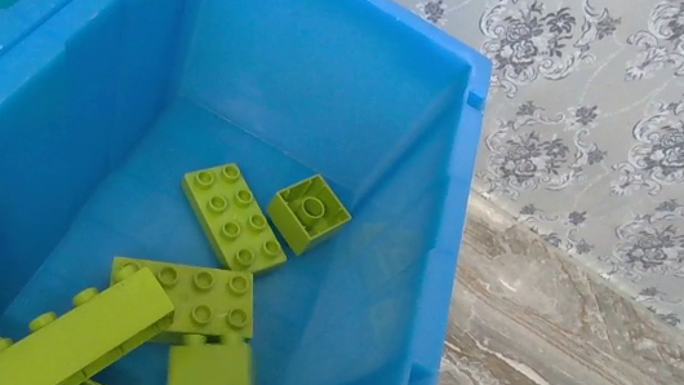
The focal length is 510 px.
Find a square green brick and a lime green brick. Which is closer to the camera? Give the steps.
Square green brick: at (209, 372), depth ≈ 21.0 cm
Lime green brick: at (244, 242), depth ≈ 25.8 cm
Compare the depths: 21.0 < 25.8
Answer: square green brick
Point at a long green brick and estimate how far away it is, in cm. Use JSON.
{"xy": [69, 346], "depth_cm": 16.8}
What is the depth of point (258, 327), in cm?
24.8
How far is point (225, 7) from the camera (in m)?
0.25
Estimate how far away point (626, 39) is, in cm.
27.8
